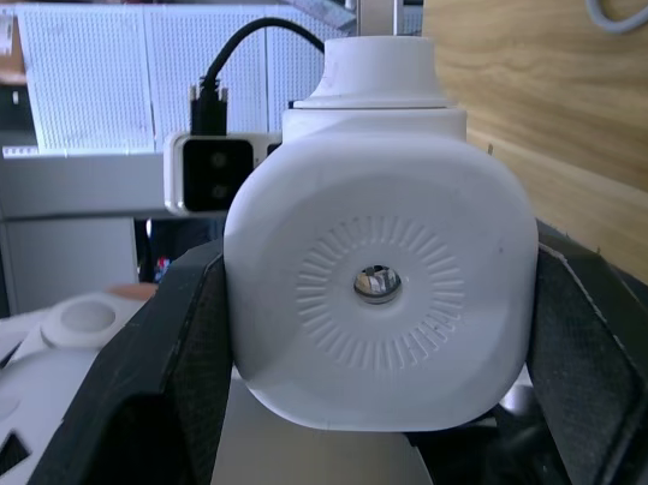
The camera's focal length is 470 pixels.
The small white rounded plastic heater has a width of five centimetres.
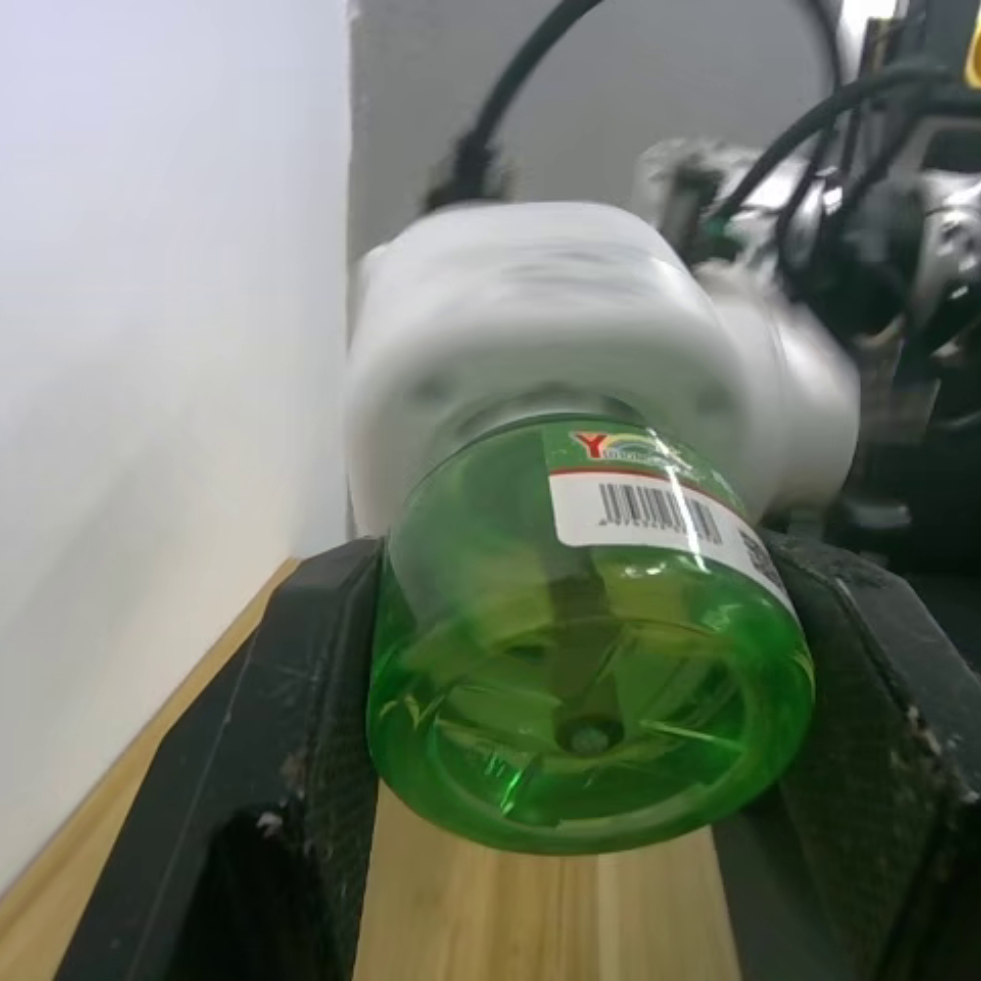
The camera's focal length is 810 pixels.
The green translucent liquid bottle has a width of four centimetres.
